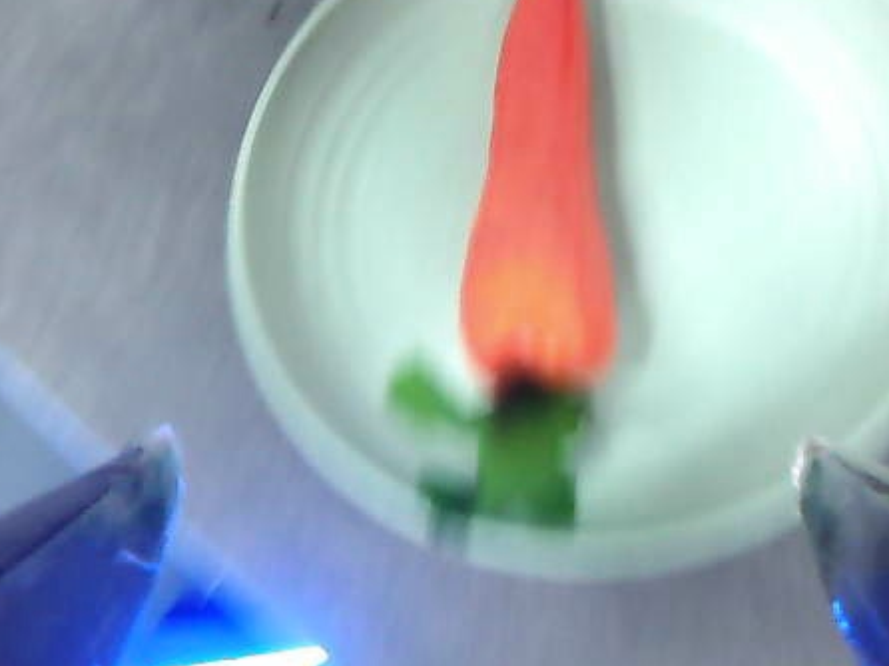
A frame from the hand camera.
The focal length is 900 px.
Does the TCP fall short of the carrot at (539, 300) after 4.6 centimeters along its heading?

Yes

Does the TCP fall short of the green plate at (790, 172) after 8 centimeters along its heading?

Yes

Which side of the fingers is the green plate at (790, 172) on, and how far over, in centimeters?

8.5 centimeters right to line up with the green plate at (790, 172).

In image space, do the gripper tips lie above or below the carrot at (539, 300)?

In the picture, the gripper tips are below the carrot at (539, 300).

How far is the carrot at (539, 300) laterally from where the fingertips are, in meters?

Approximately 0.011 meters right.

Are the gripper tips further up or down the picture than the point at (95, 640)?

In the picture, the gripper tips appear further up.

